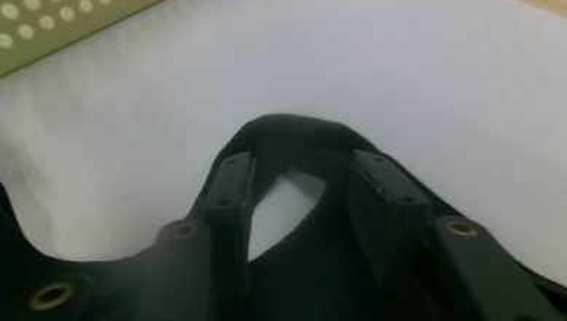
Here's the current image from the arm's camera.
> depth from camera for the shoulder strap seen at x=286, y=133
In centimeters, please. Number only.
17.1
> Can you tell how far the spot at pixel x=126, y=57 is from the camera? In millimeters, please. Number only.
228
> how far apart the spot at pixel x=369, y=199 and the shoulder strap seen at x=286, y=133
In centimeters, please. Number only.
9.1
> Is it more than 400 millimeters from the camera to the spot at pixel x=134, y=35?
Nope
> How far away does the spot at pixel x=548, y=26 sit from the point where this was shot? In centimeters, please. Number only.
21.9
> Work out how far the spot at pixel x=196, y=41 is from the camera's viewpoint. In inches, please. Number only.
9.2
